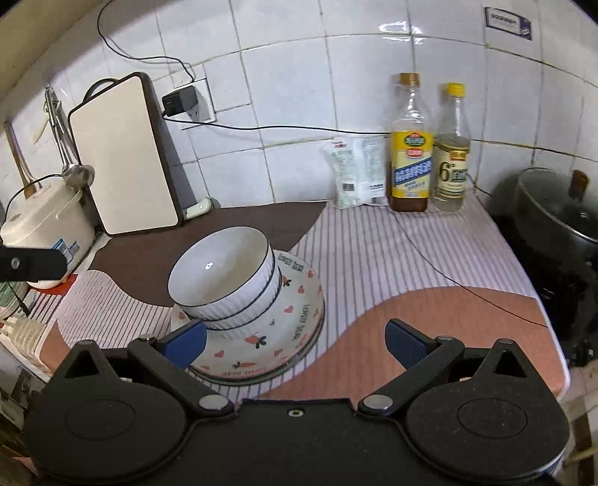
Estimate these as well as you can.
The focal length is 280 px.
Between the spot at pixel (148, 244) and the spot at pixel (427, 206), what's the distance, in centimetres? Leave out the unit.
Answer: 61.7
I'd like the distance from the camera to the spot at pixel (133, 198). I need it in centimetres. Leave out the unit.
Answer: 57.0
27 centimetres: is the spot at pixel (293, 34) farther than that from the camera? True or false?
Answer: true
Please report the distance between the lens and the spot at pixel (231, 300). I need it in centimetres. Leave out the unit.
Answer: 26.5
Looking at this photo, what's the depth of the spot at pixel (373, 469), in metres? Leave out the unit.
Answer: 0.038
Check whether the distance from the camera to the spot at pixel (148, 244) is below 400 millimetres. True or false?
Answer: false
